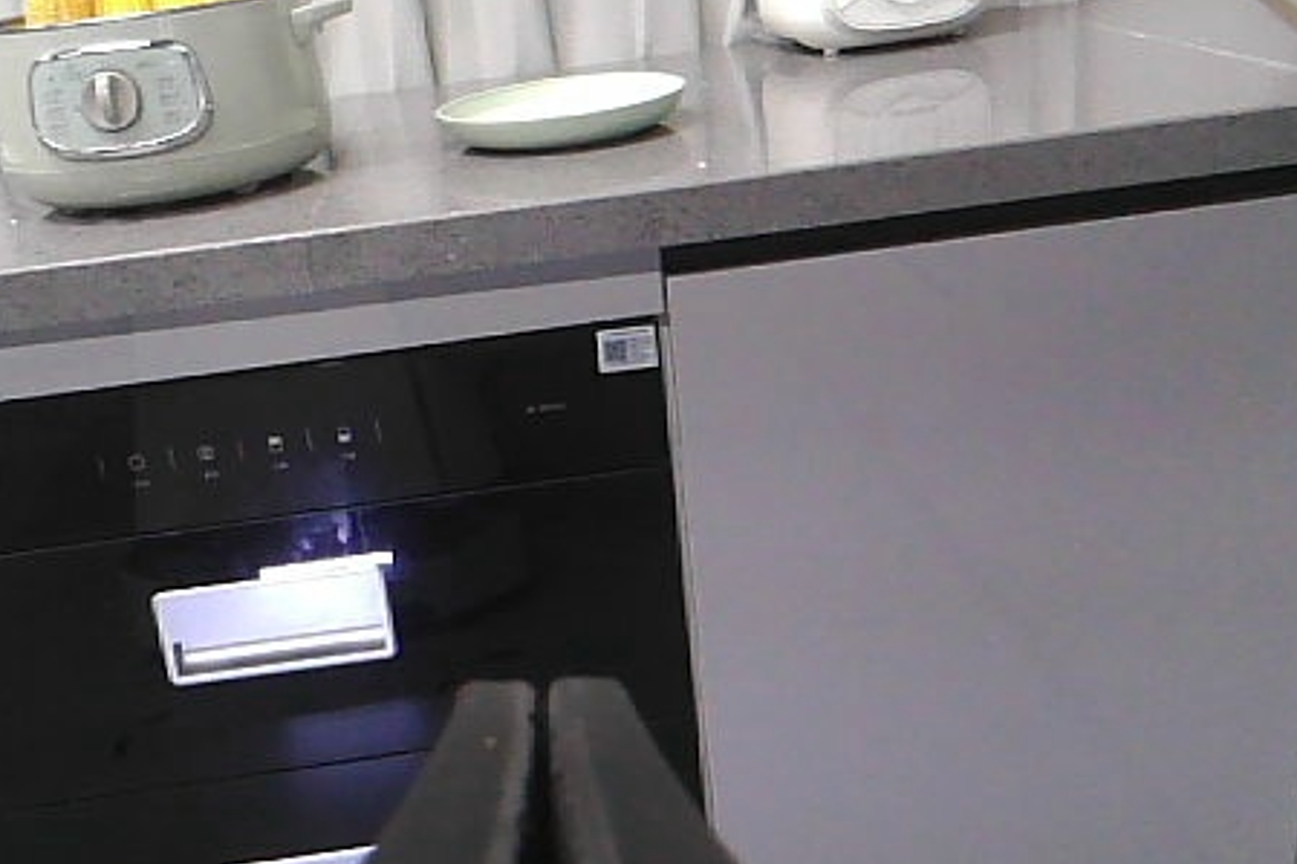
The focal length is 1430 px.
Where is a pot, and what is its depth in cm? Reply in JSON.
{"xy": [192, 99], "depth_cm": 98.7}
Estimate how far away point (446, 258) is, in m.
0.928
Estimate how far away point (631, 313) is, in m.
0.964
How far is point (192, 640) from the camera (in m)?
1.041
